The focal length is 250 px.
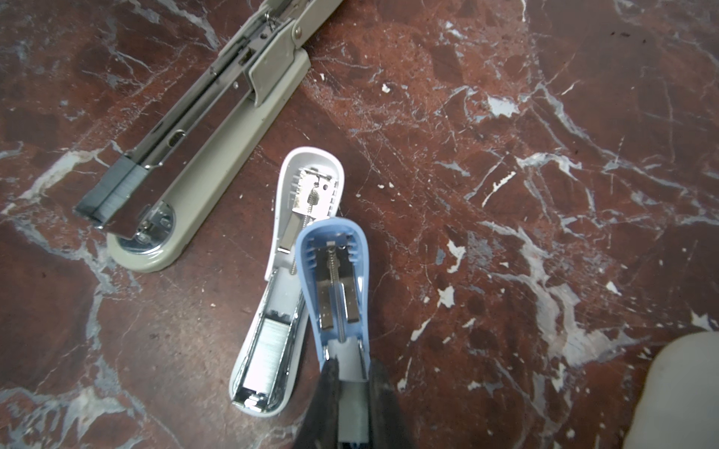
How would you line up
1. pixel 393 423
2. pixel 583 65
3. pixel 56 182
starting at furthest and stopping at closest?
pixel 583 65
pixel 56 182
pixel 393 423

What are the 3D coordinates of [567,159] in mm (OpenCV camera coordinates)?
(138, -40, 160)

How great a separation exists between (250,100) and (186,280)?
0.324 feet

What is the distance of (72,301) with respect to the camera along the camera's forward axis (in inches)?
4.93

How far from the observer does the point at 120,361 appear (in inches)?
4.71

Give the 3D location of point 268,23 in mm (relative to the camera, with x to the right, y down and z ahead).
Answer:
(-46, -106, 141)

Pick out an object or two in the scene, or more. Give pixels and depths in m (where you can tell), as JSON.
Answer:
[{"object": "small white stapler", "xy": [268, 350], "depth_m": 0.111}, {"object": "long grey stapler", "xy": [195, 128], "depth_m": 0.121}, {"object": "blue stapler", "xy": [334, 280]}]

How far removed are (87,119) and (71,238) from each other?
69mm

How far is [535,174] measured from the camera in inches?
6.16

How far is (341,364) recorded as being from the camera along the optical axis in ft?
0.325

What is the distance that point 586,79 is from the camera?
178 mm

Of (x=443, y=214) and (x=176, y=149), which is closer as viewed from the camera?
(x=176, y=149)

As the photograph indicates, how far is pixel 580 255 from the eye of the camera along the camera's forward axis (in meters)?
0.145

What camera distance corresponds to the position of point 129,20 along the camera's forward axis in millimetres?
170

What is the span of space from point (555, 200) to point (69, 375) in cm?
26.9

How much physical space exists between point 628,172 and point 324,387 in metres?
0.217

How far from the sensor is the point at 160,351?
12.2 centimetres

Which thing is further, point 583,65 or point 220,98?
point 583,65
